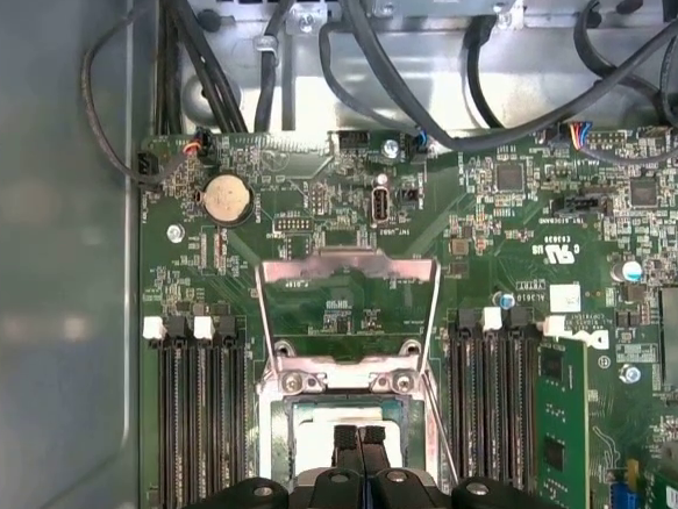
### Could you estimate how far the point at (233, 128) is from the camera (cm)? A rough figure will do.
22cm

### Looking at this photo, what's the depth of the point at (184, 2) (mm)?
209mm

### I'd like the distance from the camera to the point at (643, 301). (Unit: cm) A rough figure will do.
20cm

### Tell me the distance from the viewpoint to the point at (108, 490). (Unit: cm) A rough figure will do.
17cm

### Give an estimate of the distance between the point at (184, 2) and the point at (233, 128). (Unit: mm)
59mm

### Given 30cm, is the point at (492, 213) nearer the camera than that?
yes

